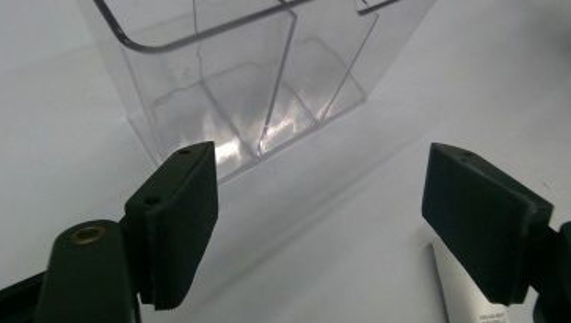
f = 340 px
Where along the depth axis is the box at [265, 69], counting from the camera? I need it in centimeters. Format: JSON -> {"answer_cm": 10.3}
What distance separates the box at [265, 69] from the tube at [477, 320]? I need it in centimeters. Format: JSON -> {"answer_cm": 14.7}
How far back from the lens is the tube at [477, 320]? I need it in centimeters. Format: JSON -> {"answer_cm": 15.2}
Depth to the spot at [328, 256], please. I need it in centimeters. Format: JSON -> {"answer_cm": 16.4}
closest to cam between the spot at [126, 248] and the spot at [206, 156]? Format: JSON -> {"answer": "spot at [126, 248]"}
